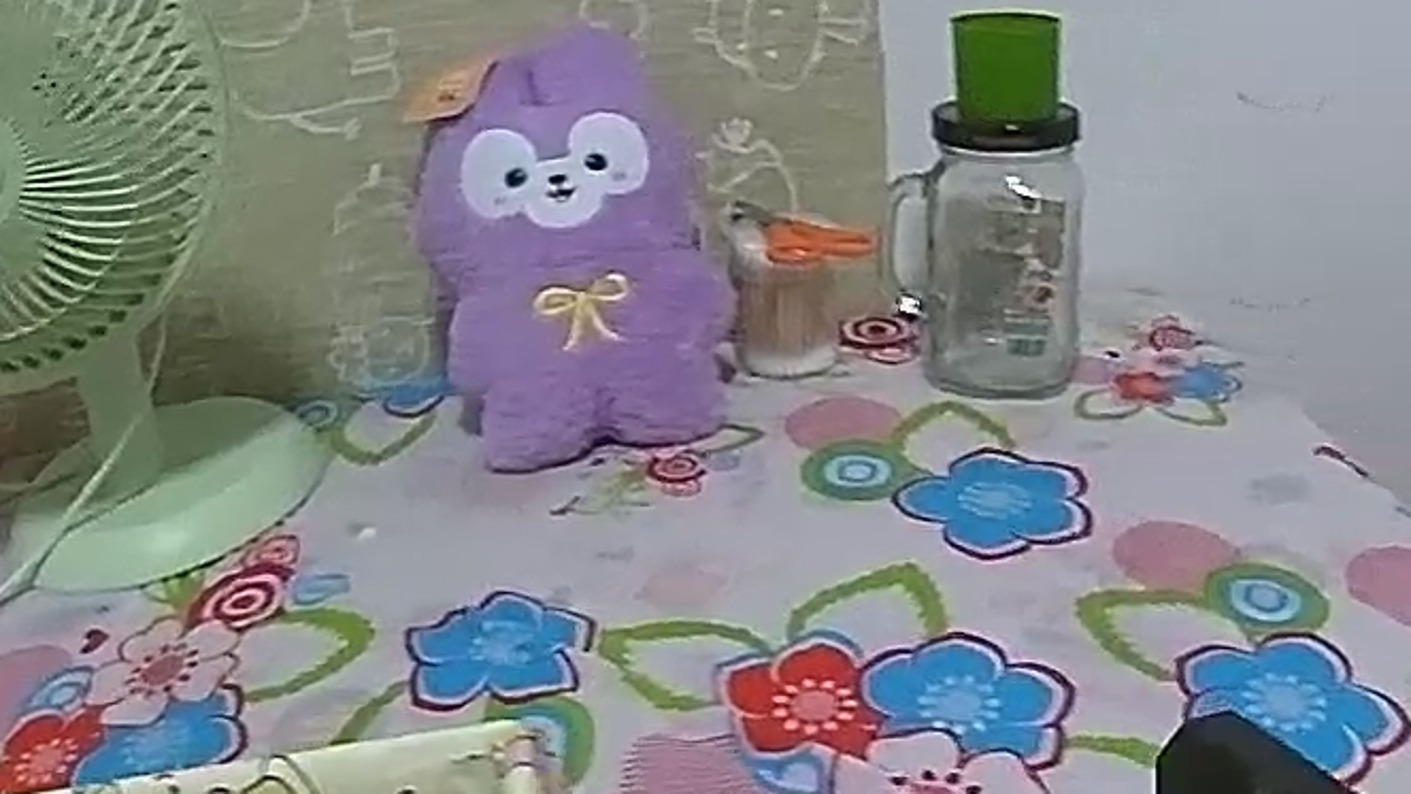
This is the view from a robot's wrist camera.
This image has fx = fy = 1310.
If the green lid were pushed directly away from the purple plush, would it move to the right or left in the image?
right
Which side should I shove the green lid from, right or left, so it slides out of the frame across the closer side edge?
left
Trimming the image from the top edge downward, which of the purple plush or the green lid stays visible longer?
the purple plush
